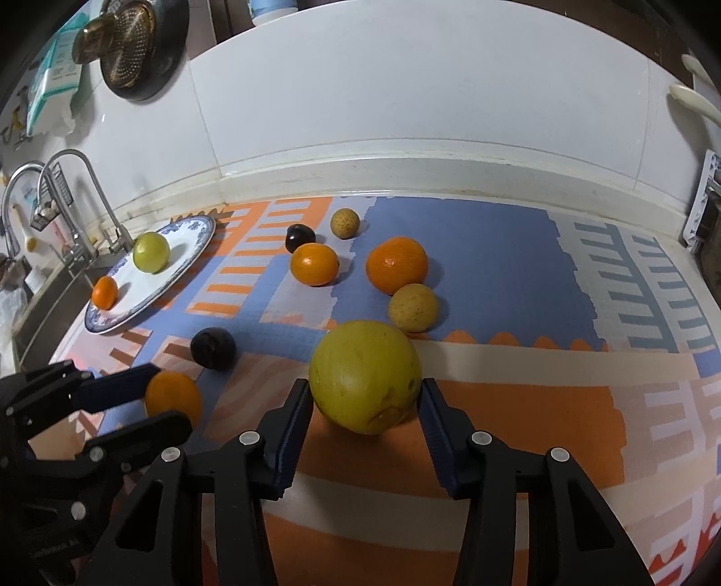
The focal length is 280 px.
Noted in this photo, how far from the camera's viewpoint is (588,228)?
0.714 feet

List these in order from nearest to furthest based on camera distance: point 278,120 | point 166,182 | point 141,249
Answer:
point 141,249, point 278,120, point 166,182

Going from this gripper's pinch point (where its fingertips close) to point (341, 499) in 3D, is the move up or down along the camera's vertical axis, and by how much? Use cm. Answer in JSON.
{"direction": "down", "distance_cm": 4.8}

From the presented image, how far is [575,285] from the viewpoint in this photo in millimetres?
172

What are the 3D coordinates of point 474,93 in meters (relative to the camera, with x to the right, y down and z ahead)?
(0.116, -0.228, 0.210)

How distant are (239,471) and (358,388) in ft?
0.169

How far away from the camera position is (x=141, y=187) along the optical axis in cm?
38.0

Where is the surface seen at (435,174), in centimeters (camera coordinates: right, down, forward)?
(8.0, -15.3, 28.1)

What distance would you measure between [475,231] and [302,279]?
6.15 inches

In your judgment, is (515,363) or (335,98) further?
(335,98)

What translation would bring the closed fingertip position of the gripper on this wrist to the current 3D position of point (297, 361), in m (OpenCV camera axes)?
(-0.041, -0.006, 0.031)

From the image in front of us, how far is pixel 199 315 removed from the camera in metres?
0.201

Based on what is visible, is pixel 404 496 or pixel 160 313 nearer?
pixel 404 496

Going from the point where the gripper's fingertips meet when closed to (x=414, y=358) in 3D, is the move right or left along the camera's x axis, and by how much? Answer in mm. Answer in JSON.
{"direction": "right", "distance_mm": 19}

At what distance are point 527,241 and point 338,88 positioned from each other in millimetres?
257

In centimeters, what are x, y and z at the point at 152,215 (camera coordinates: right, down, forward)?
(-42.4, -18.8, 41.1)

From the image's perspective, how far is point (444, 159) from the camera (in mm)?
266

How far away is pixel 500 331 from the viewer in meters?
0.155

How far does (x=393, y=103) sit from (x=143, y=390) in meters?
0.335

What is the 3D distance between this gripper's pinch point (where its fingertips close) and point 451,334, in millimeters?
63

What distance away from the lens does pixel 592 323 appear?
0.479 feet

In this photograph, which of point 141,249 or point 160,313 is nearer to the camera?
point 160,313

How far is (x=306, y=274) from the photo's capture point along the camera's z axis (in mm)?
191

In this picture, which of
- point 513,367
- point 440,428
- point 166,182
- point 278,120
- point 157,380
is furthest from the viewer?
point 166,182

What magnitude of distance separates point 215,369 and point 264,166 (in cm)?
29.5

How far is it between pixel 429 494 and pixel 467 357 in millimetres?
77

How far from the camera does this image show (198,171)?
0.346 m
